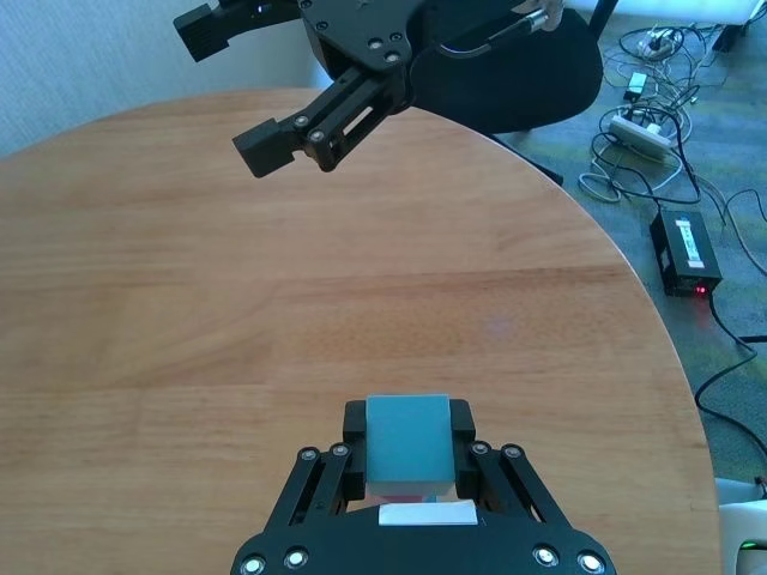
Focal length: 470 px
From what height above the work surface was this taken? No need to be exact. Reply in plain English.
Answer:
The camera is at 25 cm.
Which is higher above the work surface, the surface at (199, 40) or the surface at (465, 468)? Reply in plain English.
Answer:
The surface at (199, 40) is higher.
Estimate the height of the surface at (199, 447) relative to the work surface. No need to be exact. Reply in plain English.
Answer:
Its height is 0 cm.
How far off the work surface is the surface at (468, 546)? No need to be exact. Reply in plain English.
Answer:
It's 14 cm up.
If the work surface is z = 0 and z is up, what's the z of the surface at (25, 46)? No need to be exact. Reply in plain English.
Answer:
It's 3 cm up.
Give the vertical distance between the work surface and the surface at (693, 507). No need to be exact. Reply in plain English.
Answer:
Its height is 0 cm.
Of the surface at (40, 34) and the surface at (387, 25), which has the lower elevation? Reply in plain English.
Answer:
It's the surface at (40, 34).
